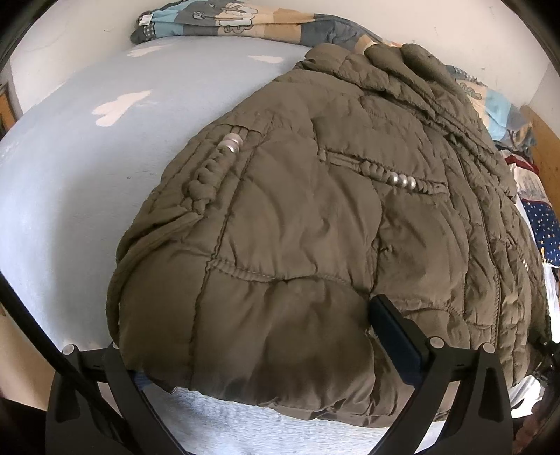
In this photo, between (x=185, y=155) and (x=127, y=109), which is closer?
(x=185, y=155)

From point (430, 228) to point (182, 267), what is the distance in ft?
0.507

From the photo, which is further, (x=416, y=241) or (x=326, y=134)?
(x=326, y=134)

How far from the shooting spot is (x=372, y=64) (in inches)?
9.27

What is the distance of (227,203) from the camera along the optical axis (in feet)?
0.297

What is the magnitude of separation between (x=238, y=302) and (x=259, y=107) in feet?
0.427

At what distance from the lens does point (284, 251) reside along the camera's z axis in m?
0.092

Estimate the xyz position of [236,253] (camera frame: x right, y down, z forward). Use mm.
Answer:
(-16, 7, 83)

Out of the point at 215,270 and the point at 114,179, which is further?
the point at 114,179

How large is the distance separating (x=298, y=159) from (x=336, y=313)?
0.083m

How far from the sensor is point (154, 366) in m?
0.055

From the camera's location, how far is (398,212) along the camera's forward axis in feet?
0.422

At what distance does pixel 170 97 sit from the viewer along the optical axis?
0.664ft

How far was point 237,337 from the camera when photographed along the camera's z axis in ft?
0.224

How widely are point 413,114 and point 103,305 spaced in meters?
0.397

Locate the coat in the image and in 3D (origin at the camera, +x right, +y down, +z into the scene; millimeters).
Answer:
(332,216), at (28, -9, 108)

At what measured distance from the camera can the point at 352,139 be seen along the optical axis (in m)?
0.145

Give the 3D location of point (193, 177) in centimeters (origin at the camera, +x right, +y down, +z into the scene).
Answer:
(-4.0, -2.6, 9.2)
